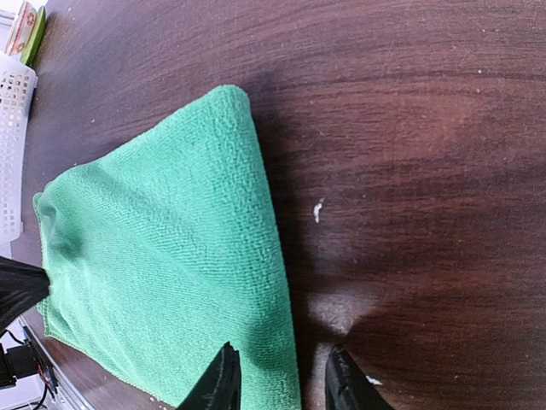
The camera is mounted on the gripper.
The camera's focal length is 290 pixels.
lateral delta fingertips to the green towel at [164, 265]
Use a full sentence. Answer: For the fingers to line up with the green towel at [164, 265], the hand should shift 54 millimeters to the left.
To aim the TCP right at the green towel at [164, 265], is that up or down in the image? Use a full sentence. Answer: In the camera picture, the vertical way to aim at the green towel at [164, 265] is up.
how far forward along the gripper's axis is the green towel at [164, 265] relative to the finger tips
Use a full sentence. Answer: Along the gripper's pointing direction, the green towel at [164, 265] lies ahead of the fingertips by 40 millimeters.
